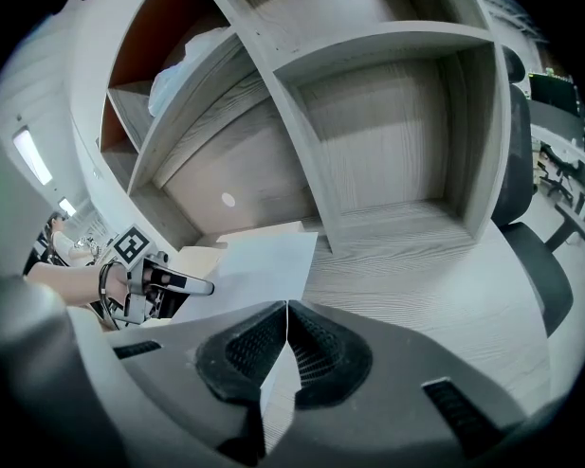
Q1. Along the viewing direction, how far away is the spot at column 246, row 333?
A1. Around 63 mm.

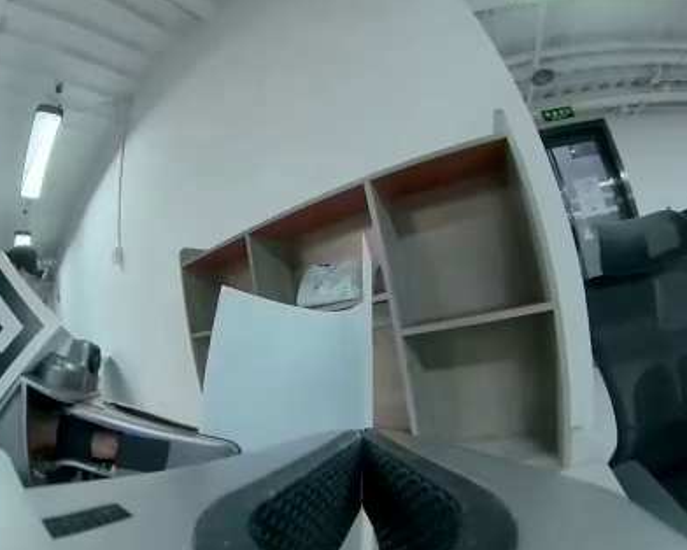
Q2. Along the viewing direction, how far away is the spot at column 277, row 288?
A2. Around 647 mm.

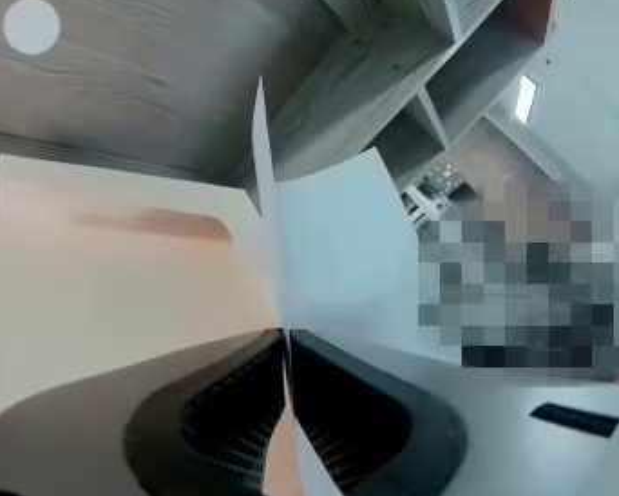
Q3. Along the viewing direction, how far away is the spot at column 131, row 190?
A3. Around 190 mm.

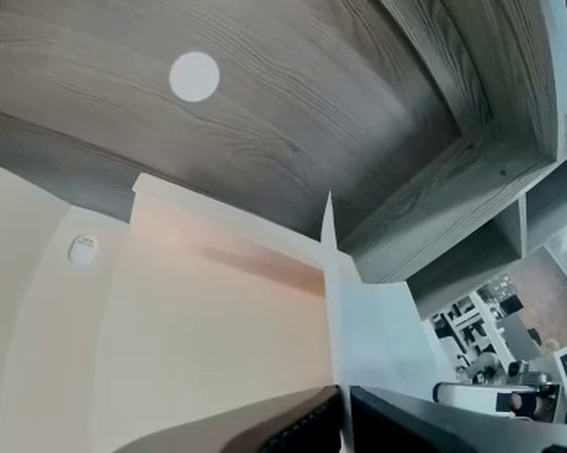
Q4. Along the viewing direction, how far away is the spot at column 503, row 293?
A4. Around 1512 mm.

